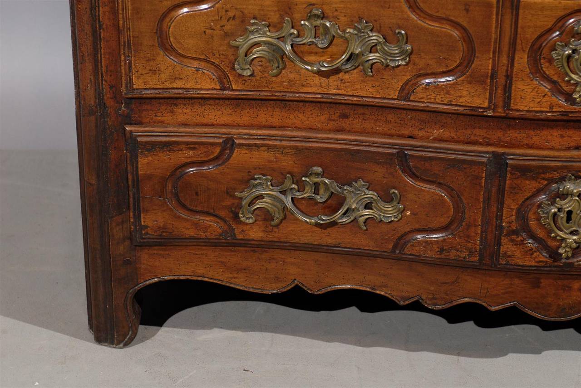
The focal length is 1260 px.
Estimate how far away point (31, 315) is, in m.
1.892
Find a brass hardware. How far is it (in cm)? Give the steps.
Position in the image: (322, 41)
Opposite edges: (230, 43), (410, 48)
Span in the image = sqrt((410 - 230)**2 + (48 - 43)**2) = 180 px
True span ~ 22.5 cm
Depth = focal length * true span / span in the image = 1260 * 22.5 / 180 = 157.5 cm
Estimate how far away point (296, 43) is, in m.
1.588
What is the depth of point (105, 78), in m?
1.649
